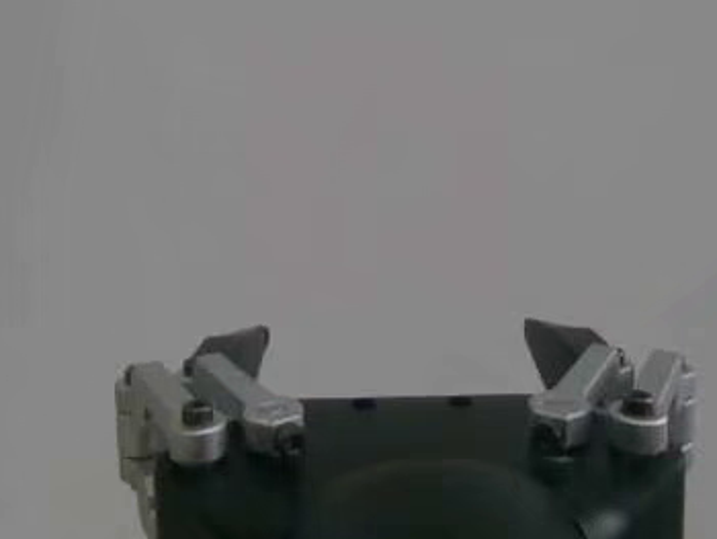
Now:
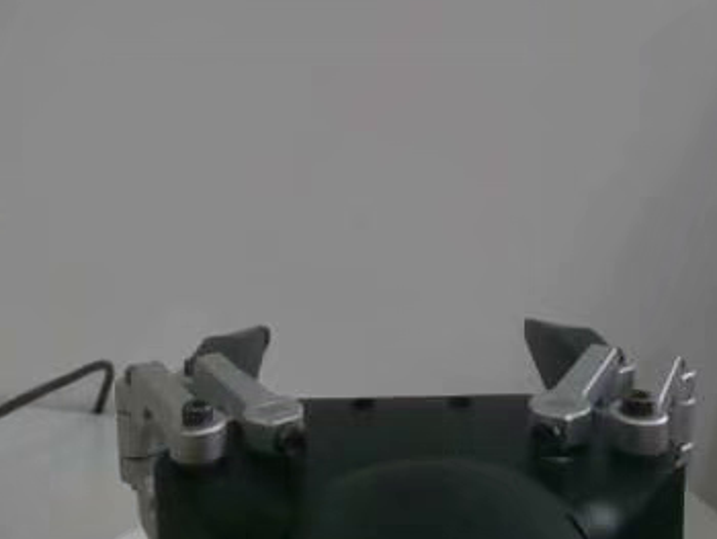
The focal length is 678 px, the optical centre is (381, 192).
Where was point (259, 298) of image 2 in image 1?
out of view
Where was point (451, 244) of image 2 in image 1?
out of view
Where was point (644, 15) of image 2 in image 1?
out of view
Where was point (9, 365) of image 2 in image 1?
out of view
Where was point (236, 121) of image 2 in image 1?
[316, 382]
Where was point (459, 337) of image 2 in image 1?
out of view
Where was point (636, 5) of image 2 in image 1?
out of view
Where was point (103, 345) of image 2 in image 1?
out of view
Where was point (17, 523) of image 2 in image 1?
out of view
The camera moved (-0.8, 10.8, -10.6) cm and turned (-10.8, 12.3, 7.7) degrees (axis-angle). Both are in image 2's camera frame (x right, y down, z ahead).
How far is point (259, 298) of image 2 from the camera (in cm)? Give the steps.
In image 1: out of view, so can't triangulate
Estimated depth: about 55.1 cm
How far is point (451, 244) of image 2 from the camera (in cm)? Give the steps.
In image 1: out of view, so can't triangulate
Estimated depth: about 56.7 cm
